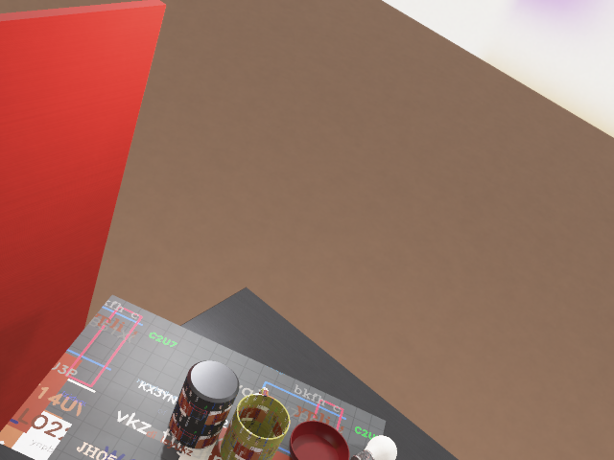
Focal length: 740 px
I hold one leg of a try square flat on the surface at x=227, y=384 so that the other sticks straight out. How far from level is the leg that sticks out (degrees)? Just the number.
90
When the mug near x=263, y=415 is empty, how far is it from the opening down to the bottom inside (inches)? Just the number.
3.2
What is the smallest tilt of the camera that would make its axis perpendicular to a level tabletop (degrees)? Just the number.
57
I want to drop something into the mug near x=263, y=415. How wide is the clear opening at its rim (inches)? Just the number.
2.9
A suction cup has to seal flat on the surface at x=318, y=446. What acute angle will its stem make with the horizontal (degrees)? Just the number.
90
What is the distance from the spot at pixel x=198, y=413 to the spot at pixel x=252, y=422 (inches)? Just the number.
4.4
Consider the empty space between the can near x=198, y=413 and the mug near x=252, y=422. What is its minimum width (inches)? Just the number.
0.3
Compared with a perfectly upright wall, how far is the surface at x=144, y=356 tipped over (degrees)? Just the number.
90
